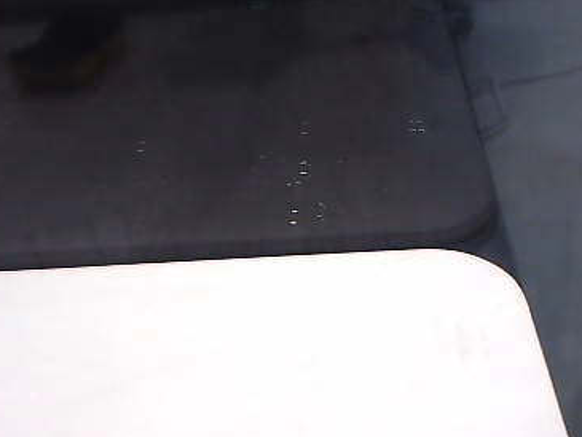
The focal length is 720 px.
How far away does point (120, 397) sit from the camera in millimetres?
340

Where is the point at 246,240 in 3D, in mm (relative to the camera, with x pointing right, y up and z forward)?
(-28, -14, 461)

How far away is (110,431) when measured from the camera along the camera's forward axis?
0.325 metres

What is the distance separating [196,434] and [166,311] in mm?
88

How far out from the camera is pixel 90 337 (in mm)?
378

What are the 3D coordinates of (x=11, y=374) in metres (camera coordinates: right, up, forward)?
(-0.137, -0.077, 0.362)

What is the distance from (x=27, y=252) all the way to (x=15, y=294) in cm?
6.9

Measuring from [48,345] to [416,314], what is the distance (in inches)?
7.46

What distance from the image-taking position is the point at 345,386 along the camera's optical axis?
0.329 m

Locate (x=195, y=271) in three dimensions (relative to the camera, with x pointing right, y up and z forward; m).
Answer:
(-0.054, -0.030, 0.412)

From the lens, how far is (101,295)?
1.328 ft

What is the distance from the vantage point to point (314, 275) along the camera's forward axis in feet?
1.307

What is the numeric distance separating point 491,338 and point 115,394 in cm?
18.1

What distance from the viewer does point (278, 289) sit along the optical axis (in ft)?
1.286

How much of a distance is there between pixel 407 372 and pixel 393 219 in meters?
0.137

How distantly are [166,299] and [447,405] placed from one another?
0.541ft

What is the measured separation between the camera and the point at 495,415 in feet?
1.002

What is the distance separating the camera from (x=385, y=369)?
33.5 cm
